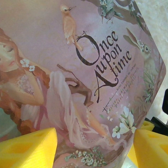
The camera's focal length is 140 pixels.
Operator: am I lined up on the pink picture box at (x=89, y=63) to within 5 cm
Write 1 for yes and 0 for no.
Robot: 1
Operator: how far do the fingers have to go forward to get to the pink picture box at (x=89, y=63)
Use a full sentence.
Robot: Counting only the direction the gripper points, the pink picture box at (x=89, y=63) is ahead of the jaw tips by 4.8 cm.
